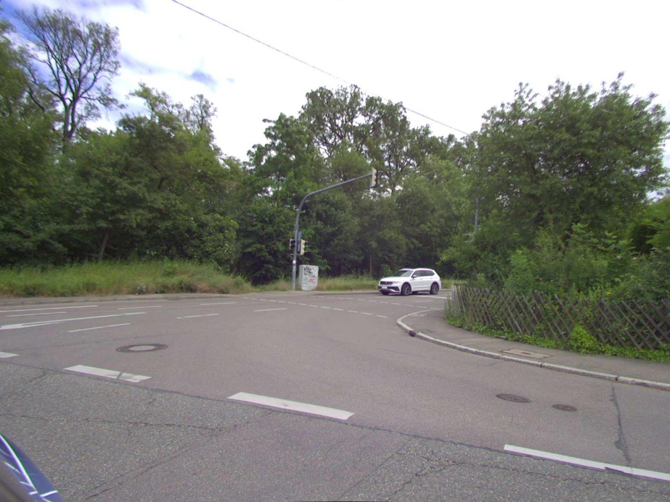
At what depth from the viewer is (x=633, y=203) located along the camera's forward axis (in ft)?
38.7

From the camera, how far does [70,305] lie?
15.6m

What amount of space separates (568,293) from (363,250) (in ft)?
93.1

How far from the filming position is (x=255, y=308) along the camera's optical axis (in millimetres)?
15495

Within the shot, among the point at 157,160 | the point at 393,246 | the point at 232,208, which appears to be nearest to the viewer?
the point at 157,160

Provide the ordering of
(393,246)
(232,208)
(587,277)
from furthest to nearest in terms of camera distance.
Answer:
(393,246) → (232,208) → (587,277)

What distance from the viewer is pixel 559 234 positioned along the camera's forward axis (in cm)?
1145

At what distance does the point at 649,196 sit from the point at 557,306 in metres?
7.07

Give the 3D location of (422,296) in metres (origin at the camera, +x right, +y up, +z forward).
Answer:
(5.36, -2.70, 25.49)

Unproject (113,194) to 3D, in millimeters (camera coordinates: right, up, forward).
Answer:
(-12743, 3179, 24365)

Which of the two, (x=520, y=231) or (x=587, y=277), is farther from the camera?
(x=520, y=231)

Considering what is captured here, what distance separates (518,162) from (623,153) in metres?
2.85

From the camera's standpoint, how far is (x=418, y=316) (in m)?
14.5

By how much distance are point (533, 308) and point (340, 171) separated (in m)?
29.3

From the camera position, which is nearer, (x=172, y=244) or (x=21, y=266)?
(x=21, y=266)

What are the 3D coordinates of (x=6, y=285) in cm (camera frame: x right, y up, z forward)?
(-1230, -127, 1597)

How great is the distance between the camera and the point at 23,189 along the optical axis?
63.4ft

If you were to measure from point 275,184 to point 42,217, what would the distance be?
15.4m

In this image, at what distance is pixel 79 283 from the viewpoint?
1739cm

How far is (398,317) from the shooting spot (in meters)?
14.5

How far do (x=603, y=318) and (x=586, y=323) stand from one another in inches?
13.7

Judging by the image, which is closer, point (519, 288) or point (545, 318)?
point (545, 318)

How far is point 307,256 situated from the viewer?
30.4 meters
